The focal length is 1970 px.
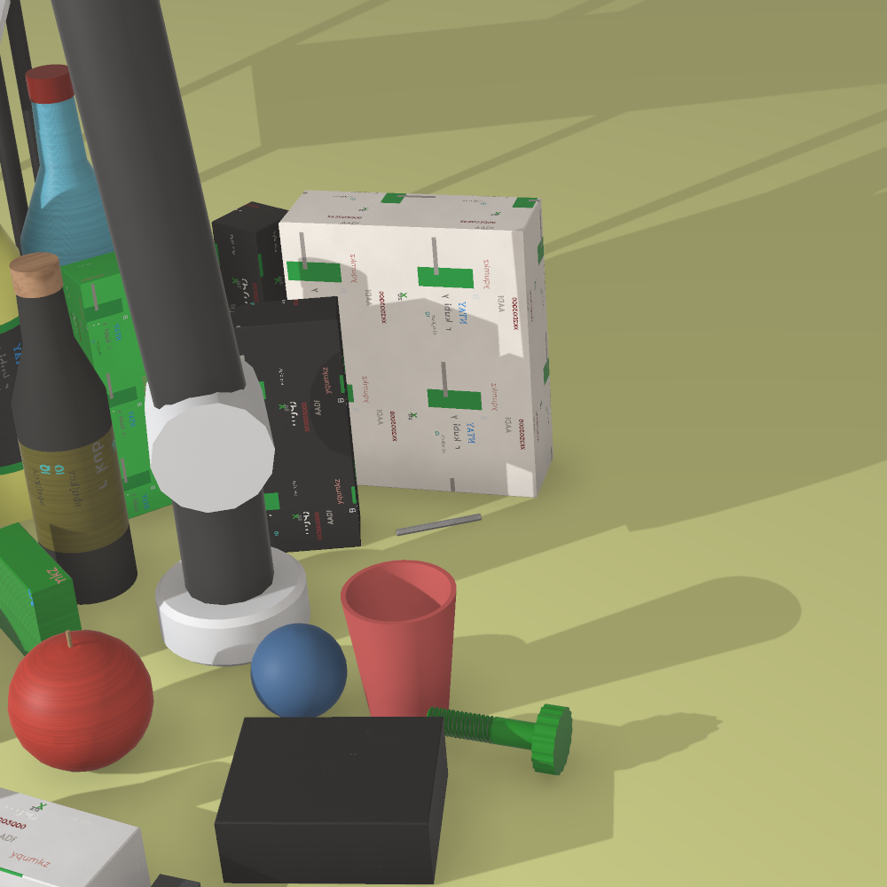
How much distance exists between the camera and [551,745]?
3.549 ft

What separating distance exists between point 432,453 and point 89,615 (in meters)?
0.262

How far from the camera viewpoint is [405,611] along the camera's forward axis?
116.2cm

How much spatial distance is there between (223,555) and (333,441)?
13.0cm

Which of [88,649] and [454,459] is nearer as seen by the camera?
[88,649]

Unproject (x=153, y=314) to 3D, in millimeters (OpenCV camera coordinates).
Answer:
(-165, -73, 1117)

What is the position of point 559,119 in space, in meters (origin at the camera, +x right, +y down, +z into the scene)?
(0.119, -0.333, 2.024)

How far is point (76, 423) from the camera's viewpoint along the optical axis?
4.025 feet

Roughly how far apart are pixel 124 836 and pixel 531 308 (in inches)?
18.56

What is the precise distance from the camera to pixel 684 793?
3.549 ft

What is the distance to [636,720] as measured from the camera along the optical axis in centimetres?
114.1

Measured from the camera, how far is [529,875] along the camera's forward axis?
3.387ft

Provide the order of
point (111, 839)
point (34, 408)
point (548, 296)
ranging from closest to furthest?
point (111, 839), point (34, 408), point (548, 296)

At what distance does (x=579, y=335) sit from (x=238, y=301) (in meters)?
0.325

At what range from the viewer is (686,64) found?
7.046 ft

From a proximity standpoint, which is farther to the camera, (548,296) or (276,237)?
(548,296)

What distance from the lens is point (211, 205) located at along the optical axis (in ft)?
6.177
